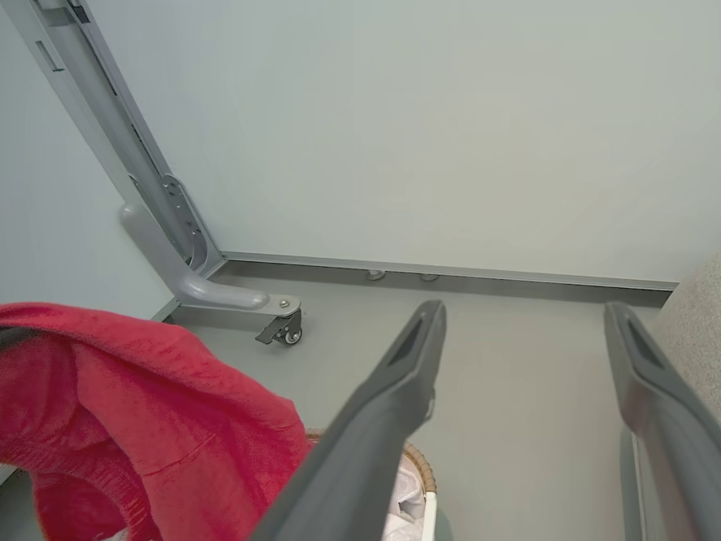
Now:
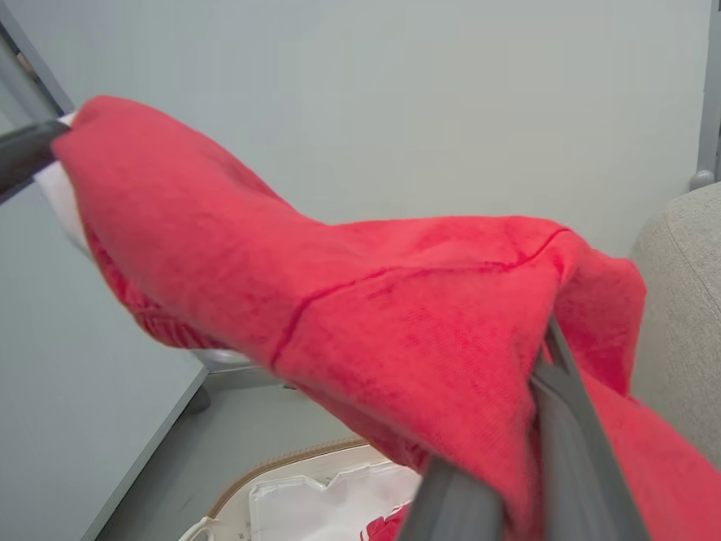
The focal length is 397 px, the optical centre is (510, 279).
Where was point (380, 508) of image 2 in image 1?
hidden
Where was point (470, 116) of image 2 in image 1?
[521, 86]
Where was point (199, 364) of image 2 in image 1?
[169, 294]
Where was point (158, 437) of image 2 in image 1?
hidden
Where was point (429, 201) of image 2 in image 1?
[454, 171]
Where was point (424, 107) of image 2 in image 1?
[472, 63]
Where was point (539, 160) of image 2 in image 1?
[587, 153]
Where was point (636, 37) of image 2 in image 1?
out of view
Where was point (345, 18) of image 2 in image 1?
out of view
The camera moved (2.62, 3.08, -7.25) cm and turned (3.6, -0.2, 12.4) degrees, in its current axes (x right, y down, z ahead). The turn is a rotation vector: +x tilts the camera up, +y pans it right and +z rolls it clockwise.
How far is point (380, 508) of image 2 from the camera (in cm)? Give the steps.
In image 1: hidden, so can't triangulate
Depth by eye ~ 47.5 cm
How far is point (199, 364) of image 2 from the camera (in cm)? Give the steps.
In image 1: (169, 294)
Lens distortion: too large to triangulate
Depth by eye ~ 69.5 cm
